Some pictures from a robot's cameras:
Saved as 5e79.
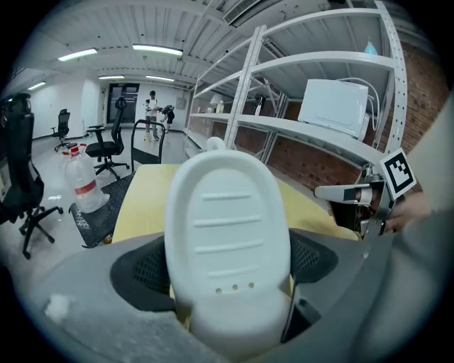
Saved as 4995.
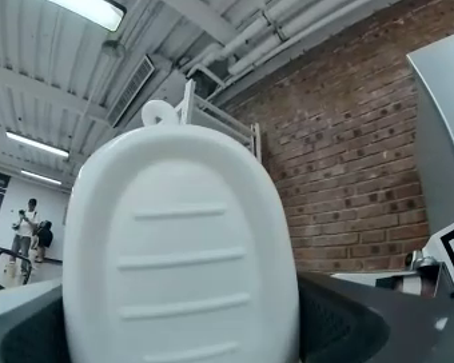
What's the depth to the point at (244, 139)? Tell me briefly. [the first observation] About 166.2 cm from the camera.
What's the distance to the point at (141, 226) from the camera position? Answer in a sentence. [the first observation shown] The camera is 15.8 cm from the point at (141, 226).
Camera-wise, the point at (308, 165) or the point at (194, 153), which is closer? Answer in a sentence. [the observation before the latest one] It's the point at (308, 165).
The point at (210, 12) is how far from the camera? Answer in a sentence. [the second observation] The point at (210, 12) sits about 131.6 cm away.
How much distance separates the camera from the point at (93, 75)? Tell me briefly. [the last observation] Estimated at 183.8 cm.
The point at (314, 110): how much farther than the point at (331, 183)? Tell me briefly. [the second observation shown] 17.5 cm behind.
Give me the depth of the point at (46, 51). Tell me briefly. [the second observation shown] Somewhere near 137.8 cm.
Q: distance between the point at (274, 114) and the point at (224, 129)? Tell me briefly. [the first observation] Roughly 132.0 cm.
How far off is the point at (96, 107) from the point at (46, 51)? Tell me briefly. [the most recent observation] Best guess: 99.5 cm.
